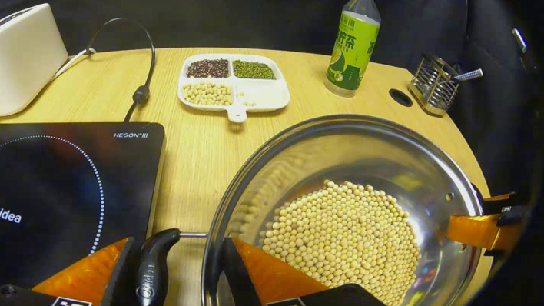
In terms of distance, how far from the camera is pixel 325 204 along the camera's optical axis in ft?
0.708

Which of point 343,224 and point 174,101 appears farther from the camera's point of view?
point 174,101

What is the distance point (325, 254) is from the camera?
0.184 meters

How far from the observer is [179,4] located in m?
0.378

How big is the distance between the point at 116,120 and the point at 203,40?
0.311 meters

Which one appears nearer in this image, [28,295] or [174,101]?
[28,295]

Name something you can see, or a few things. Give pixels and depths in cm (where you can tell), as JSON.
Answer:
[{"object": "cream toaster", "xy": [8, 58], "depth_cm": 15.7}, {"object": "white divided tray", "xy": [233, 84], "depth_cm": 31.4}, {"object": "black cable", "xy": [141, 96]}]

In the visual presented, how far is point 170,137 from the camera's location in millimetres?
249

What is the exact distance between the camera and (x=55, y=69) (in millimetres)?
281

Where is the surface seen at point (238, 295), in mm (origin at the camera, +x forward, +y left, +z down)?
(94, 9, 73)

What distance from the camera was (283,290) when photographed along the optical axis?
9.3cm

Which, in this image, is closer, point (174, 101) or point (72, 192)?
point (72, 192)

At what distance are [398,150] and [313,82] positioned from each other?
19.9 centimetres

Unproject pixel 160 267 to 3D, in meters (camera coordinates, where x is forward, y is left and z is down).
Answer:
(0.107, 0.053, 0.071)

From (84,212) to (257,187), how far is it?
12.5 cm

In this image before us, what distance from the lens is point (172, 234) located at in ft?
0.415

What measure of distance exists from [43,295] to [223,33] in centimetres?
53.8

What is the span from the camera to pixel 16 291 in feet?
0.124
